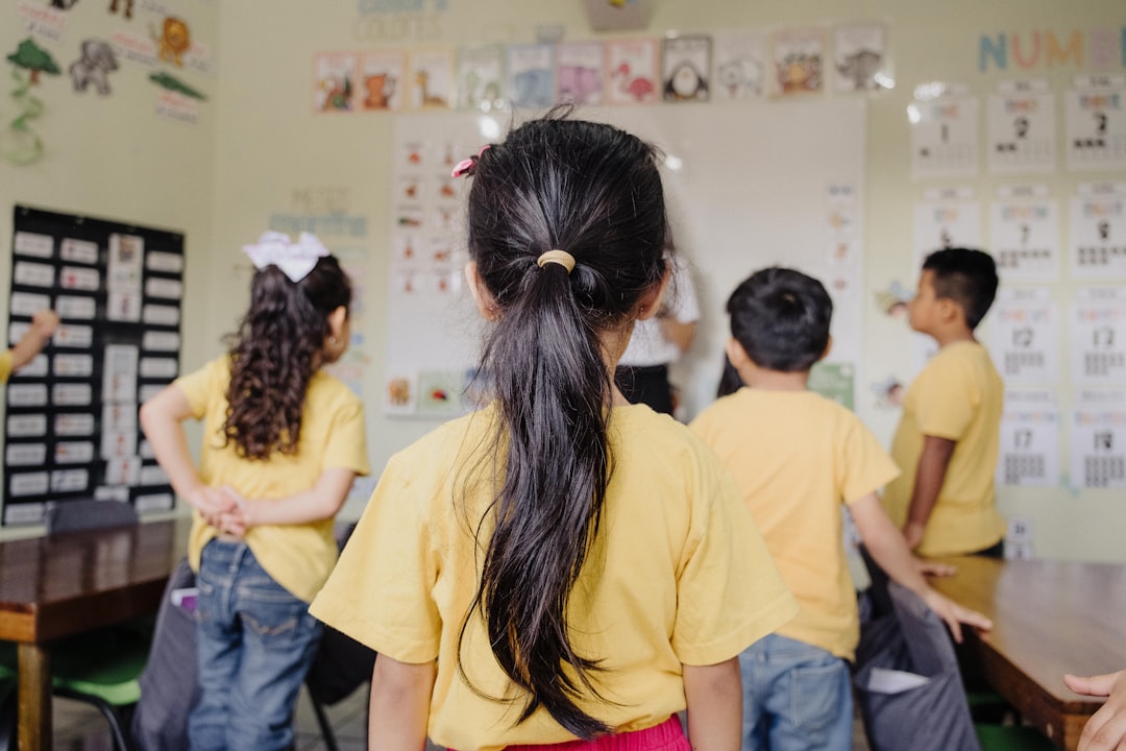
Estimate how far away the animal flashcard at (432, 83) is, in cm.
356.2
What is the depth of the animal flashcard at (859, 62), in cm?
320.5
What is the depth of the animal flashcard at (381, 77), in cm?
361.9
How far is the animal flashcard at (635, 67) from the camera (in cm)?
338.3
